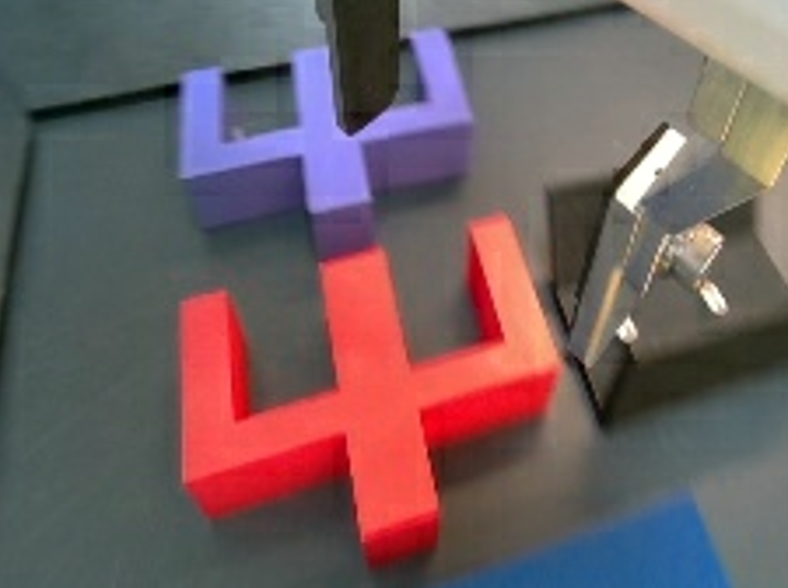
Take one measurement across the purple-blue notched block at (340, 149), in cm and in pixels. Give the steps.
Physical size ≈ 15.2 cm
Opposite edges: (184, 179), (470, 125)
Size in the image = √((470 − 184)² + (179 − 125)²) = 291 px
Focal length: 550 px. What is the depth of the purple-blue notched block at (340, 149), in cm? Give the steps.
Distance = focal length × physical size ÷ size in the image = 550 × 15.2 ÷ 291 = 28.7 cm
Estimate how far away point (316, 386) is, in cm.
26.1
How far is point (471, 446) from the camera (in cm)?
25.0
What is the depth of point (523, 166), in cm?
33.0
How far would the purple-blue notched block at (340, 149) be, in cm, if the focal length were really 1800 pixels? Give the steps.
Distance = focal length × physical size ÷ size in the image = 1800 × 15.2 ÷ 291 = 94.0 cm
